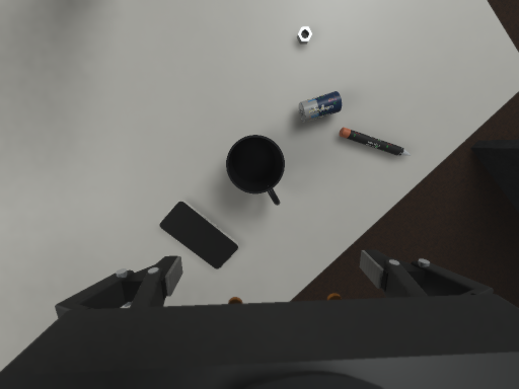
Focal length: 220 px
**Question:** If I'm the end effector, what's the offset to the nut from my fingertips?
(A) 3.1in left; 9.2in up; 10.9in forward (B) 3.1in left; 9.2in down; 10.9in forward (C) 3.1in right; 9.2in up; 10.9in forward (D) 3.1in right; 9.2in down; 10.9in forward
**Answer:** C

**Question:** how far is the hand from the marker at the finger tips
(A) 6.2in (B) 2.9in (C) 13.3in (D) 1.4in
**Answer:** C

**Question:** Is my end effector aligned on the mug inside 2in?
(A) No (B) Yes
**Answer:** B

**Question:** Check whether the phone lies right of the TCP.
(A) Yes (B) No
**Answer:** B

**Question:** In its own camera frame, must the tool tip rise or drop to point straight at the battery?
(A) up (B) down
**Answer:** A

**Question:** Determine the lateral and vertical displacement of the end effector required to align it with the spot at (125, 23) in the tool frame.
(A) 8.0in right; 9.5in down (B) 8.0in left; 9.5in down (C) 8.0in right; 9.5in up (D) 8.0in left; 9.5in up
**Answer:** D

